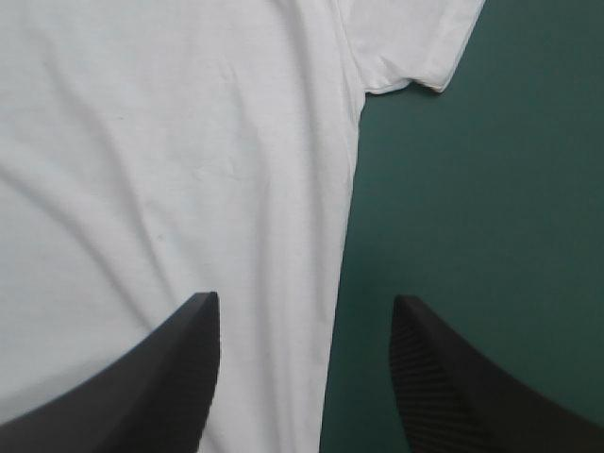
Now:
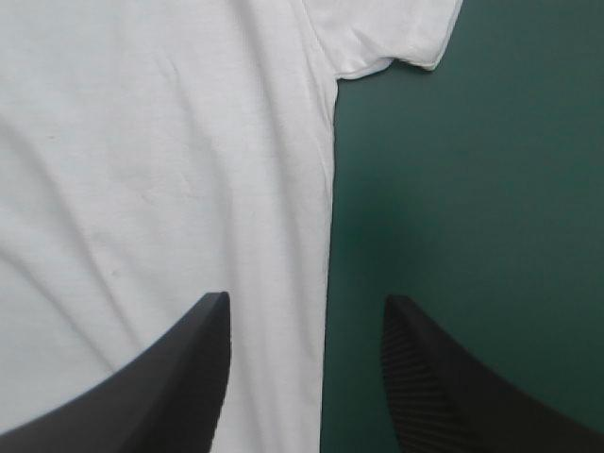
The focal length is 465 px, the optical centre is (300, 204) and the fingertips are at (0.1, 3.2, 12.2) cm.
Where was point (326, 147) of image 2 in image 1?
[352, 143]
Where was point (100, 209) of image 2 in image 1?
[155, 180]
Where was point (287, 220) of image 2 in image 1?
[314, 202]
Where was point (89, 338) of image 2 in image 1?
[129, 293]
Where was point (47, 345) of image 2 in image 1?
[88, 299]
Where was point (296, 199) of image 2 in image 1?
[324, 183]
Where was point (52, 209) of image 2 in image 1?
[112, 178]
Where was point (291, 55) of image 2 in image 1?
[331, 69]
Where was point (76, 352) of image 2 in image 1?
[113, 308]
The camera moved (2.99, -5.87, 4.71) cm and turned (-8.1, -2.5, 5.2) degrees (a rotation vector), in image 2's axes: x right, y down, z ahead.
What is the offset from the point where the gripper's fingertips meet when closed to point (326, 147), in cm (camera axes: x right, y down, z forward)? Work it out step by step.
Same point in image 1: (352, 143)
Lens distortion: small
Corrected for the turn = (352, 143) rotated by (8.1, 2.5, -5.2) degrees = (366, 68)
Disparity in y = 68 − 147 = -79 px
Pixels from centre = 68 − 204 = -136 px
Depth = (focal length × move down − pixels from centre × move ahead) ÷ disparity = (465 × (-5.87) − (-136) × 4.71) ÷ (-79) = (-2729.55 − (-640.56)) ÷ (-79) = -2088.99 ÷ (-79) = 26.4 cm
Right of the camera = (x − centre x) × depth ÷ focal length = (326 − 300) × 26.4 ÷ 465 = 1.5 cm
Down from the camera = (y − centre y) × depth ÷ focal length = (147 − 204) × 26.4 ÷ 465 = -3.2 cm
From the fingertips = (right, down, depth) − fingertips = (1.5, -3.2, 26.4) − (0.1, 3.2, 12.2) = (1.4, -6.4, 14.2) cm
Would closing now pinch that exact spot? no
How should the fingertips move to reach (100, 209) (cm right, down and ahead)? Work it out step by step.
Same point in image 1: (155, 180)
Lens distortion: small
Corrected for the turn = (155, 180) rotated by (8.1, 2.5, -5.2) degrees = (170, 126)
Disparity in y = 126 − 209 = -83 px
Pixels from centre = 126 − 204 = -78 px
Depth = (focal length × move down − pixels from centre × move ahead) ÷ disparity = (465 × (-5.87) − (-78) × 4.71) ÷ (-83) = (-2729.55 − (-367.38)) ÷ (-83) = -2362.17 ÷ (-83) = 28.5 cm
Right of the camera = (x − centre x) × depth ÷ focal length = (100 − 300) × 28.5 ÷ 465 = -12.3 cm
Down from the camera = (y − centre y) × depth ÷ focal length = (209 − 204) × 28.5 ÷ 465 = 0.3 cm
From the fingertips = (right, down, depth) − fingertips = (-12.3, 0.3, 28.5) − (0.1, 3.2, 12.2) = (-12.4, -2.9, 16.3) cm
Would closing now pinch that exact spot? no
